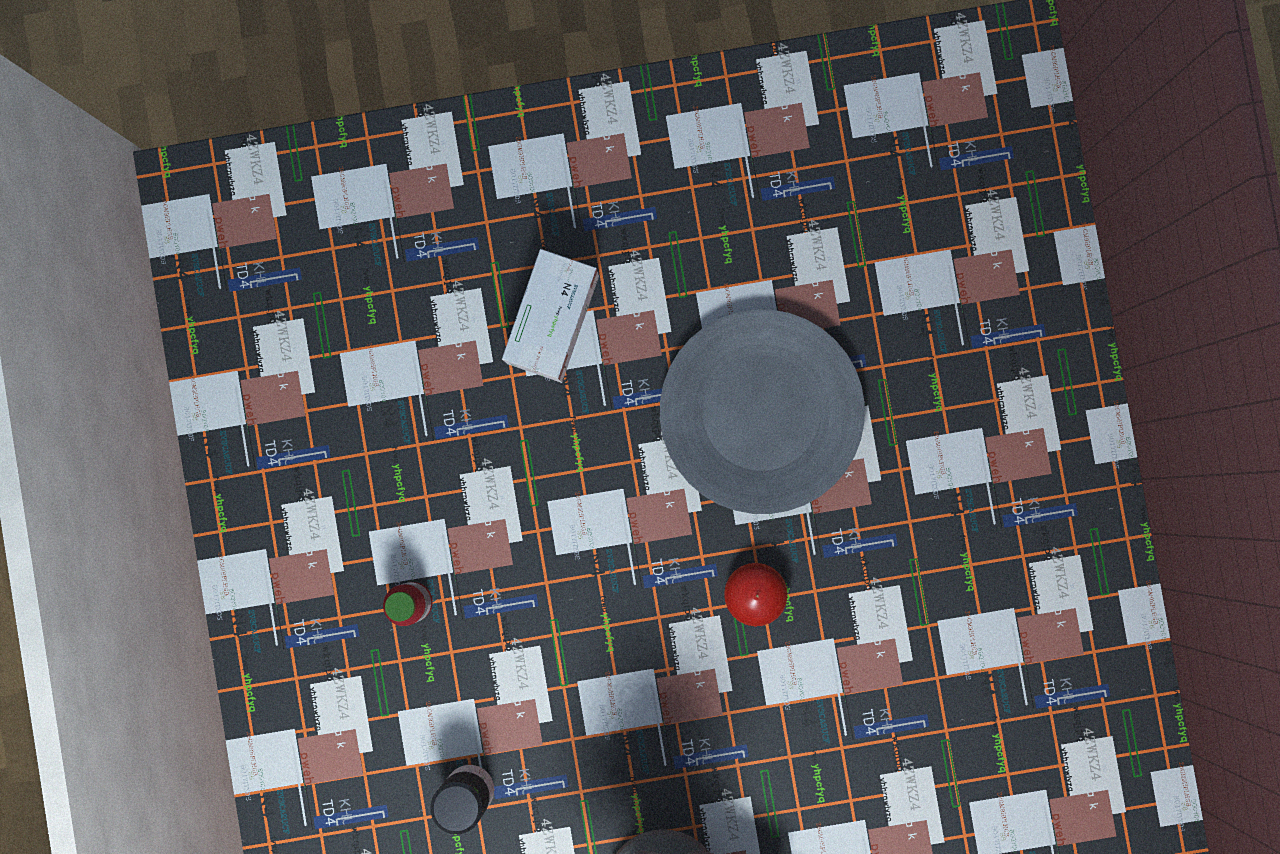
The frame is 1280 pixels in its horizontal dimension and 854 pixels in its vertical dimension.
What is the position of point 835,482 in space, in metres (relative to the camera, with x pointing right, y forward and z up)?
(0.210, 2.024, -0.060)

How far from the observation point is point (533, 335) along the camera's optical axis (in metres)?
1.99

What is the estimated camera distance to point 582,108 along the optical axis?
2.07 meters

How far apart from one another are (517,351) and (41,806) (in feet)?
4.15

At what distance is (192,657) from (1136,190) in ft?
3.53

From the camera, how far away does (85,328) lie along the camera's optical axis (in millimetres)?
1789

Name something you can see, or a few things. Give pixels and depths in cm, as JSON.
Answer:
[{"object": "plate", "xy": [762, 411], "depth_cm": 204.8}, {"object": "can", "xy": [462, 799], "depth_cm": 190.7}]

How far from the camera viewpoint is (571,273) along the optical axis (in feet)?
6.53

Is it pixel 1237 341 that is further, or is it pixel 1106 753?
pixel 1106 753

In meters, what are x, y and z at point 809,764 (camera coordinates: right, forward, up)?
(0.183, 2.035, -0.364)

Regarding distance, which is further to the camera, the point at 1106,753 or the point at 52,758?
the point at 1106,753

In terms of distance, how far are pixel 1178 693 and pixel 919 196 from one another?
605mm

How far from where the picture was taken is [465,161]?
2.07 m

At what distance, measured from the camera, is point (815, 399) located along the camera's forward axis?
6.717 ft

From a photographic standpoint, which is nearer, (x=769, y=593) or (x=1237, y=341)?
(x=1237, y=341)

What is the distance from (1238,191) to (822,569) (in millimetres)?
667

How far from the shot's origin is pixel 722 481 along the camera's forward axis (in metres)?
2.04

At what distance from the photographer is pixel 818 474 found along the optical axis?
2.03 meters
